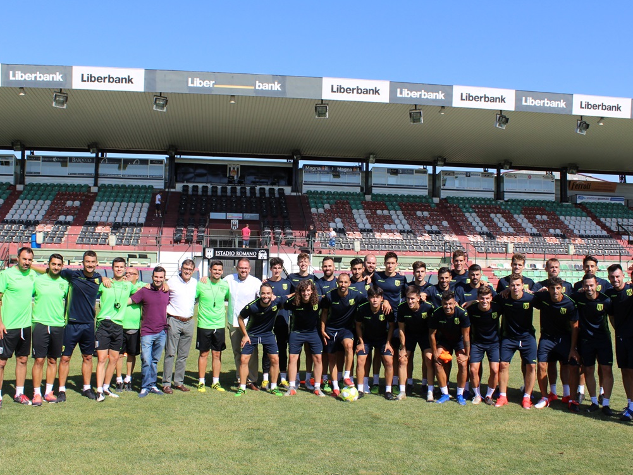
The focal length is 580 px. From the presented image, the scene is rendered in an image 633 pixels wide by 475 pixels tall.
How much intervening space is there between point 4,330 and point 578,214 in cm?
3552

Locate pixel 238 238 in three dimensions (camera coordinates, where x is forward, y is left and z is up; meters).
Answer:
(25.43, 3.44, -0.03)

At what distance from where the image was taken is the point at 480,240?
102ft

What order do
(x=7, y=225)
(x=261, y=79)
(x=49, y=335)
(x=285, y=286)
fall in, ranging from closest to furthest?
(x=49, y=335)
(x=285, y=286)
(x=261, y=79)
(x=7, y=225)

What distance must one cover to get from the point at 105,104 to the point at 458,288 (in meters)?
21.4

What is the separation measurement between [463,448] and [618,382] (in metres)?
4.37

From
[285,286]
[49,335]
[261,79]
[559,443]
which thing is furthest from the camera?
[261,79]

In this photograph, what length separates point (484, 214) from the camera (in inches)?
1361

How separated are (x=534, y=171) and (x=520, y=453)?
3822 cm

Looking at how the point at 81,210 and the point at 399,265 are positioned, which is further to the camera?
the point at 81,210

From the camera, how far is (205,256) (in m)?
24.7

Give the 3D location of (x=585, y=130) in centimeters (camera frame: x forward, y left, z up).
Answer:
(2482, -1153, 458)

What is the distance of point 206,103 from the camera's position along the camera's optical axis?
24777mm

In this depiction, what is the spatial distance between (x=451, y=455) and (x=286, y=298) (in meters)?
3.26

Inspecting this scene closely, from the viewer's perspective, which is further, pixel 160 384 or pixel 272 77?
pixel 272 77

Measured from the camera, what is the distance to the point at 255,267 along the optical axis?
25459 mm

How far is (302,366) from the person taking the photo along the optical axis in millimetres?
9298

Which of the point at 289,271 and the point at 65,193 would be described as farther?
the point at 65,193

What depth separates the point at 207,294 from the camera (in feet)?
25.1

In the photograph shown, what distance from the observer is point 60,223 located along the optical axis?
30.0 metres

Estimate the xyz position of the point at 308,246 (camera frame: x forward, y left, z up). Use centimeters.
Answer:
(2578, 36, -40)

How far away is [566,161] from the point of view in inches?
1386

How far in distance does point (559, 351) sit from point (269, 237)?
1941cm
